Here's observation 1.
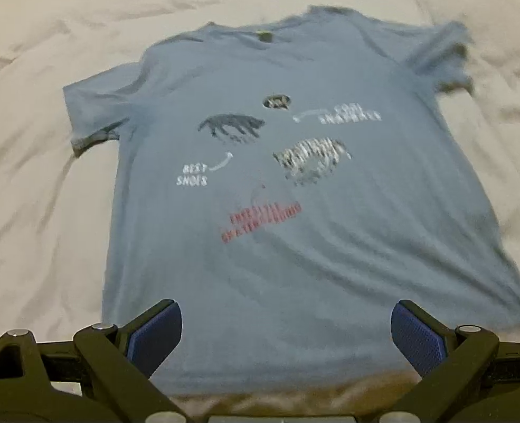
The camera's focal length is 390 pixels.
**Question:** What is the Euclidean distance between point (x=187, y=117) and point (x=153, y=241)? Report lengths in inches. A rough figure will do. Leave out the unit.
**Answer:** 8

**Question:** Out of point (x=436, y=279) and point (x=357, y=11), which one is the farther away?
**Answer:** point (x=357, y=11)

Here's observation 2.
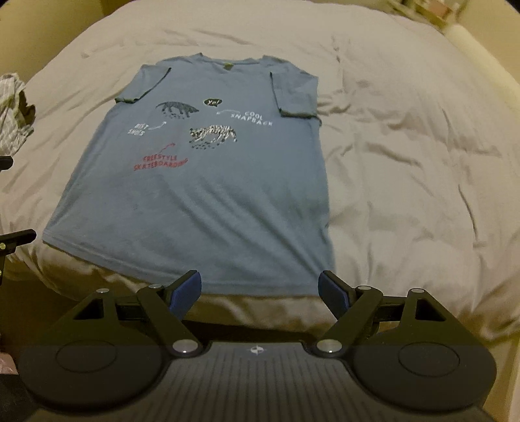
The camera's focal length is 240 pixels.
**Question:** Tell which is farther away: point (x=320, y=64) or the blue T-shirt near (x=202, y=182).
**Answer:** point (x=320, y=64)

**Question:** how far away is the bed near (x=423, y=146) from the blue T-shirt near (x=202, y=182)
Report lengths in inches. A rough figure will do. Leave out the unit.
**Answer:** 18

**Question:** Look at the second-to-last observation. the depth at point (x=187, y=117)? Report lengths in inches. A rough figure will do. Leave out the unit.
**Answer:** 21

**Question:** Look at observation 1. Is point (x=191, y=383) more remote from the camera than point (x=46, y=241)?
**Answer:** no

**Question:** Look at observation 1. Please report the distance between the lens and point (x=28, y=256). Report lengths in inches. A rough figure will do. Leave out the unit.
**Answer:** 18

